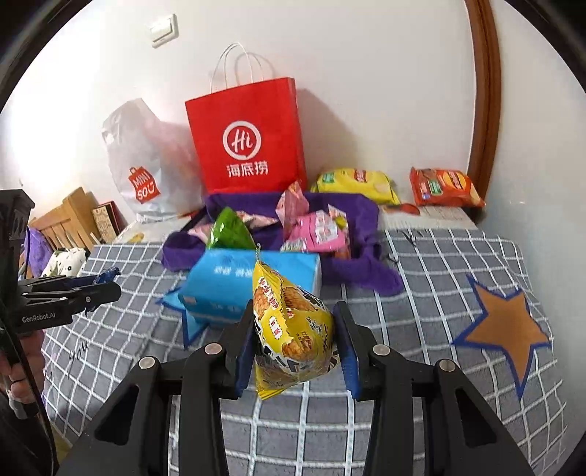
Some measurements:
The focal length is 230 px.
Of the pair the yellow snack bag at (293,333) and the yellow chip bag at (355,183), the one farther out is the yellow chip bag.
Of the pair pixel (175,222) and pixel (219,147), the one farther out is pixel (175,222).
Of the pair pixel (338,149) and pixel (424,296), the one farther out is pixel (338,149).
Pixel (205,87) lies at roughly forty-two centimetres from the camera.
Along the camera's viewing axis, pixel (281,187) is forty-six centimetres out.
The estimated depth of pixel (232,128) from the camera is thirty-nine centimetres.
